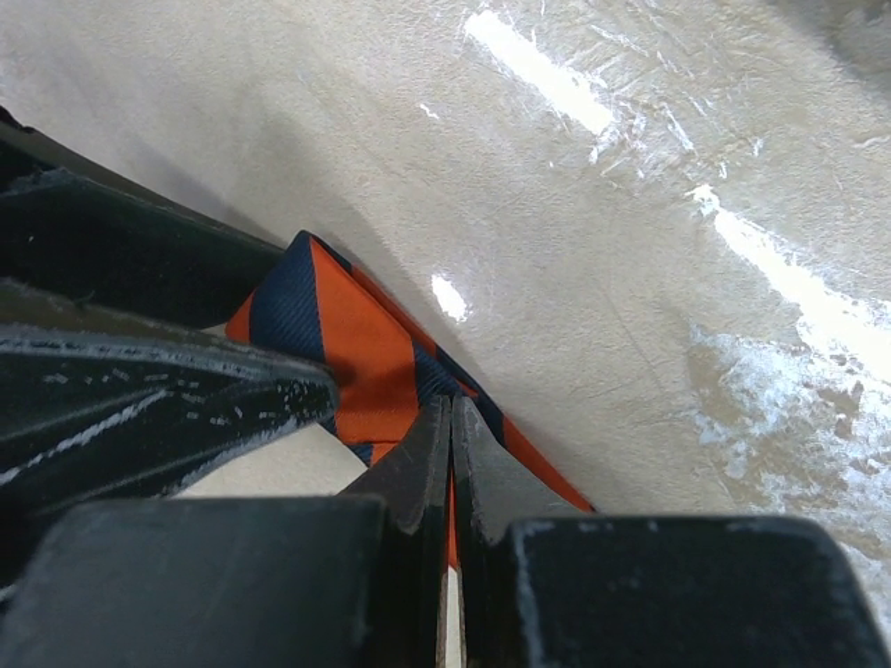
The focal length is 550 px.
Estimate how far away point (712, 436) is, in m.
0.139
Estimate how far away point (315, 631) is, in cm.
2.9
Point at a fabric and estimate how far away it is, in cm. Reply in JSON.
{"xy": [316, 309], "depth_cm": 15.3}
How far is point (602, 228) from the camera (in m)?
0.140
